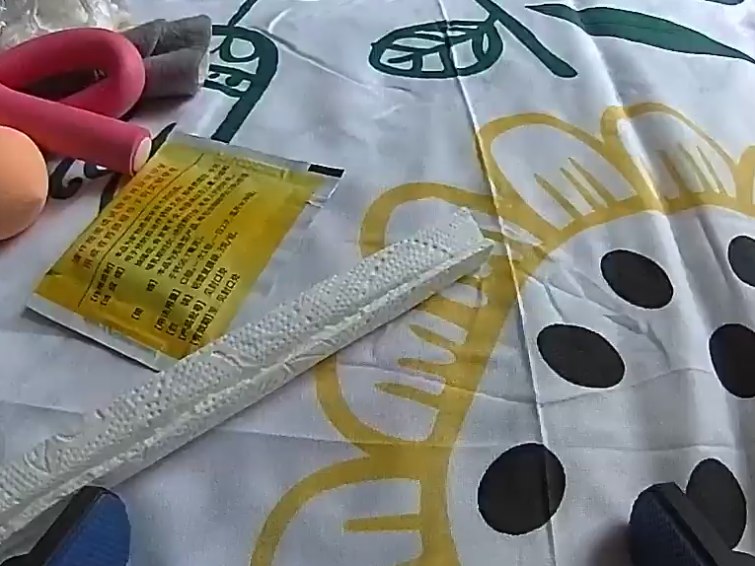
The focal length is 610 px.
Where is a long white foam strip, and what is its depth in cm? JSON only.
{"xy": [221, 386], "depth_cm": 12.2}
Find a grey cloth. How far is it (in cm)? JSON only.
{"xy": [182, 40], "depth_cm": 19.1}
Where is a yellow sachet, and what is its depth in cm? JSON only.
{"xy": [182, 252], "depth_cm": 14.8}
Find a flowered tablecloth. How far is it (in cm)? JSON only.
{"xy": [675, 174], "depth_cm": 17.0}
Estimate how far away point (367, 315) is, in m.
0.135
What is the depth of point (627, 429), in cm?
12.2
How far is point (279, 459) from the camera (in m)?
0.119
